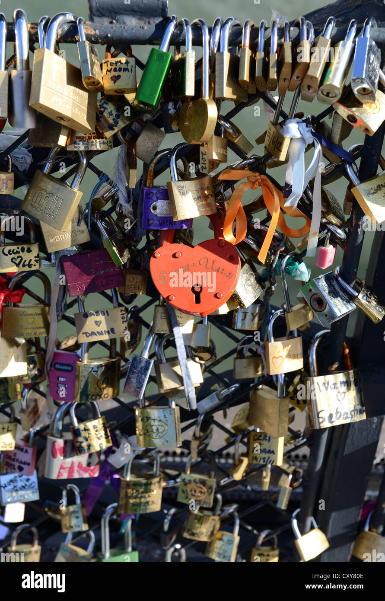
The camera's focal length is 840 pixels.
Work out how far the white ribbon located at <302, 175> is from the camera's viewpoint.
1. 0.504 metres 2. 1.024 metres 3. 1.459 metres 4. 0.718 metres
4.
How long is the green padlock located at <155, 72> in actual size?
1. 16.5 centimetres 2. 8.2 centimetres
2.
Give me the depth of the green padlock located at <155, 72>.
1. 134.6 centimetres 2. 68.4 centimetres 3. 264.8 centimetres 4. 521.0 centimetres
2.
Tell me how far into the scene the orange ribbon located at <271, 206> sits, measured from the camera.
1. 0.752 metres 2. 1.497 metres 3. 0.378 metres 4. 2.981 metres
1.
